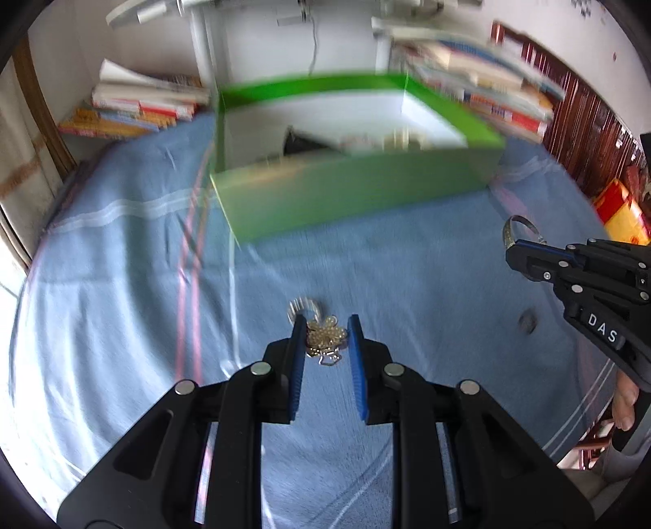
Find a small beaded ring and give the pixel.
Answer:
(302,305)

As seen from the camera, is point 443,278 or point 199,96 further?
point 199,96

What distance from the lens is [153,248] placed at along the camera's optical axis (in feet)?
0.655

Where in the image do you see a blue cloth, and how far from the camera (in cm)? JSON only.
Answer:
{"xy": [121, 293], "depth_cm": 17.0}

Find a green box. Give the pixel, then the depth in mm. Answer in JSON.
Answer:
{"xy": [354, 191], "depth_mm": 186}

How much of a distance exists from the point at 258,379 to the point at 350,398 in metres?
0.094

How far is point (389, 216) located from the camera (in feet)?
0.727

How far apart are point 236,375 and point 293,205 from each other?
0.436ft

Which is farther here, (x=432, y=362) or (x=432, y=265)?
(x=432, y=265)

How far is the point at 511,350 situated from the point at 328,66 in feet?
1.929

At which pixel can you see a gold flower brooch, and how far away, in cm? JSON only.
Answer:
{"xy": [325, 337], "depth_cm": 11.8}

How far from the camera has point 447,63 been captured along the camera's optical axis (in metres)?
0.232

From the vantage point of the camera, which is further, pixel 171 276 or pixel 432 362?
pixel 171 276

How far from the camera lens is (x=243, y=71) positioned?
402 mm

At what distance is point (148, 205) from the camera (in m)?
0.232

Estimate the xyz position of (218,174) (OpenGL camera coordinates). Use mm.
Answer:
(-72, 56, -151)

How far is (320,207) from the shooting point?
0.191m

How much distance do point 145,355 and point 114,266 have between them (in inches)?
4.23

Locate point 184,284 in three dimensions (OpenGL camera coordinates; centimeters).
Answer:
(-11.6, -2.1, -18.1)

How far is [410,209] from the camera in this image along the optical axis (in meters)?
0.227

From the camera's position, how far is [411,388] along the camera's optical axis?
0.216 feet
